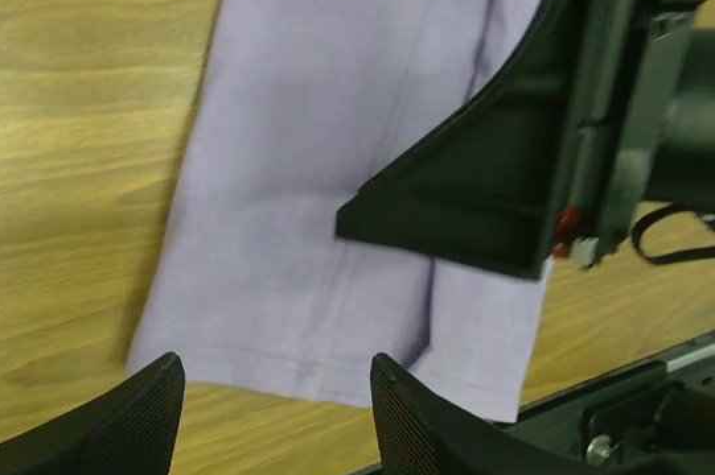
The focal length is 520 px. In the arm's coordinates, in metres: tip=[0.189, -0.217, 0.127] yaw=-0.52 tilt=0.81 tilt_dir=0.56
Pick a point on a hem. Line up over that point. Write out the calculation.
Hem: at (253, 375)
Where the gripper would land: (183, 305)
Error right in the picture ≈ 0.036 m
Error up in the picture ≈ -0.042 m
Picture right, in the arm's axes = (cos(yaw), sin(yaw)) = (cos(-0.52), sin(-0.52)) = (0.868, -0.497)
Picture up, in the arm's axes = (-sin(yaw), cos(yaw)) = (0.497, 0.868)
Move = error right · picture right + error up · picture up = 0.036 · (0.868, -0.497) + (-0.042) · (0.497, 0.868) = (0.010, -0.054) m
Goal = tip + move = (0.189, -0.217) + (0.010, -0.054) = (0.199, -0.271) m
Length of the move = √(0.010² + (-0.054)²) = 0.055 m
Lined up to begin with (within 0.02 m)? 0.055 ≥ 0.02, so no
